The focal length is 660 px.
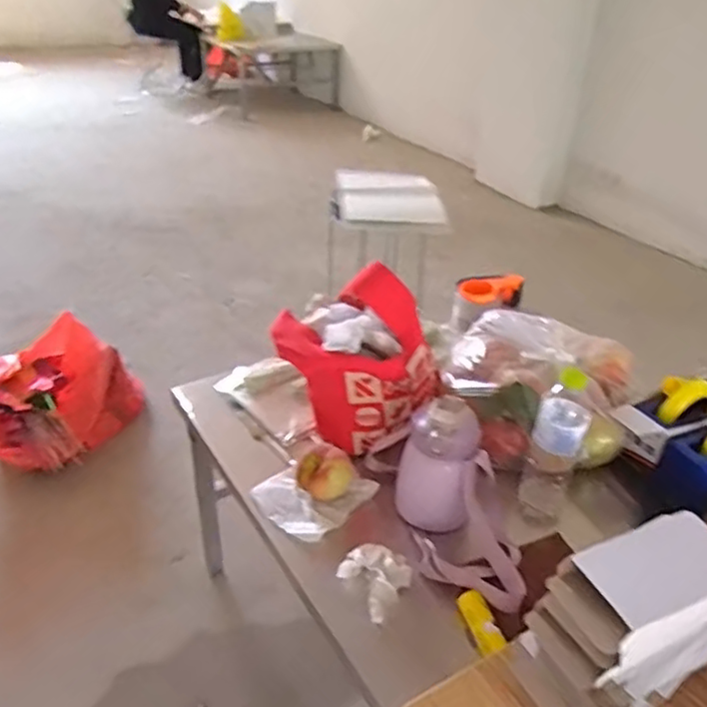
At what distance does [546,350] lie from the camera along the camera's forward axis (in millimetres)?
1020

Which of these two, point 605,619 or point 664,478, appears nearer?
point 605,619

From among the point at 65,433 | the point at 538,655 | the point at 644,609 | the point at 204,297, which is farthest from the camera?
the point at 204,297

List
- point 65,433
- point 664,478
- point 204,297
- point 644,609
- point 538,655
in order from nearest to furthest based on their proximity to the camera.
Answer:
point 644,609 → point 538,655 → point 664,478 → point 65,433 → point 204,297

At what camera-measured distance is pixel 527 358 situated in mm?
997

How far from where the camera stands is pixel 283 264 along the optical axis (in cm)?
252.5

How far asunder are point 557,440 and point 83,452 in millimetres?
1262

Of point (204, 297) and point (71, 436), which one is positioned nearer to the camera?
point (71, 436)

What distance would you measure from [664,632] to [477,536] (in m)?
0.301

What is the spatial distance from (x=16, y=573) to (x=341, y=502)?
2.594 feet

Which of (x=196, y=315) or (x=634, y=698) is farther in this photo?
(x=196, y=315)

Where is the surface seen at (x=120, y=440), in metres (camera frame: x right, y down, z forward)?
(-0.609, 0.228, 1.721)

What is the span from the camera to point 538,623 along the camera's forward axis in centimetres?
65.1

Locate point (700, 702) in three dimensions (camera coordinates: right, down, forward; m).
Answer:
(0.351, 0.353, 0.657)

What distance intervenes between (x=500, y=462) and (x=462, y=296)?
50.8 cm

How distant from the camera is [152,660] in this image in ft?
4.056

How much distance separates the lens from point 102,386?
1771 millimetres

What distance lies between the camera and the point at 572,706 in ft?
2.033

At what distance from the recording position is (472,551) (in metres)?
0.863

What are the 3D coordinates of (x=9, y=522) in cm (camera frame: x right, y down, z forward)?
(-76.2, 37.5, 146.2)

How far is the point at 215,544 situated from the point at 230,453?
0.332 meters

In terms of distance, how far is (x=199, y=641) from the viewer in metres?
1.280

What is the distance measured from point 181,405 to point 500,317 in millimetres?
572
